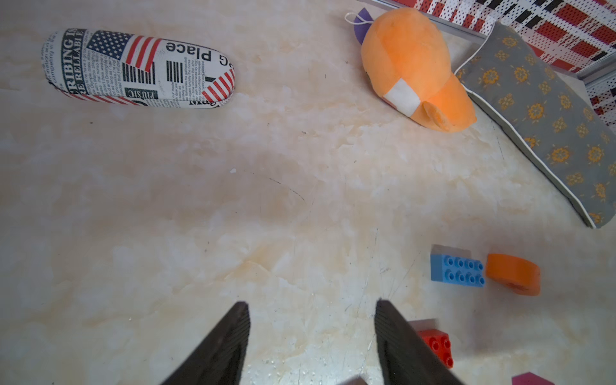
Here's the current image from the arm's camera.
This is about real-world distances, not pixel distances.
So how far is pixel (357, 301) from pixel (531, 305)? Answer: 282 millimeters
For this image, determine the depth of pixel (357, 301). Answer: 247 millimeters
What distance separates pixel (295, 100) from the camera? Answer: 290 millimeters
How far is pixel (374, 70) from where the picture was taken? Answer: 280 millimeters
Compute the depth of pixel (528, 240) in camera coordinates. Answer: 347 millimeters
